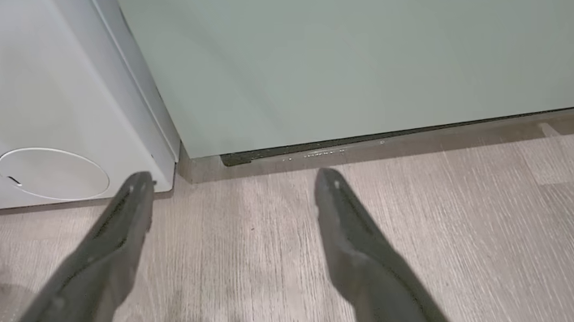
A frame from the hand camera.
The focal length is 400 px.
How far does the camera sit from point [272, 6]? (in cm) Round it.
25 centimetres
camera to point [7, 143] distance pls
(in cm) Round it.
33 centimetres
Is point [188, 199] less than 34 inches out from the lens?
Yes
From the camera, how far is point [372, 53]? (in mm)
298 millimetres
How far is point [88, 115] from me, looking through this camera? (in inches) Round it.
12 inches
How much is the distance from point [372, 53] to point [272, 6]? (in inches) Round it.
4 inches
